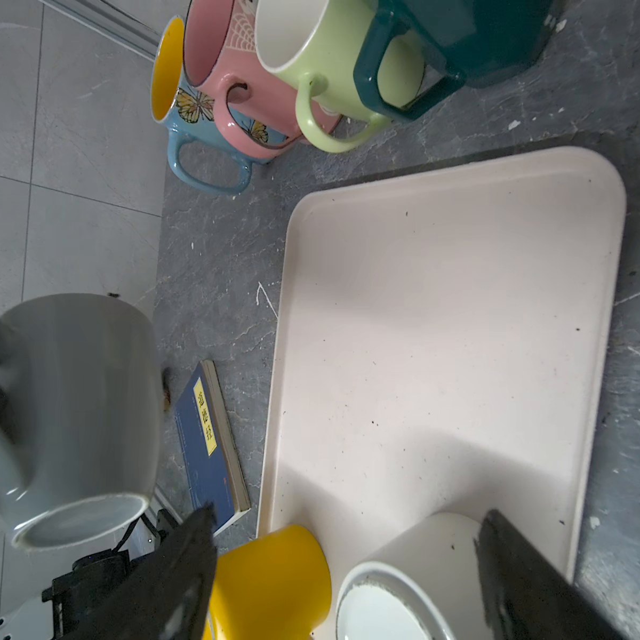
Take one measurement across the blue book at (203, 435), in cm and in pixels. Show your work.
Physical span ≈ 18.7 cm
Opposite edges: (189, 380), (227, 526)
Span in the image = √((227 - 189)² + (526 - 380)²) = 151 px
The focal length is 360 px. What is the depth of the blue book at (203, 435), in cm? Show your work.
Distance = focal length · physical span / span in the image = 360 · 18.7 / 151 = 44.6 cm
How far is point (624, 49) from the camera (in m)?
0.18
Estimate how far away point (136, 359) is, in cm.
19.6
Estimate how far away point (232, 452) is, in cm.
42.5
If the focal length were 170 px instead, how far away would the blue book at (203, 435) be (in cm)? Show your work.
Distance = focal length · physical span / span in the image = 170 · 18.7 / 151 = 21.1 cm
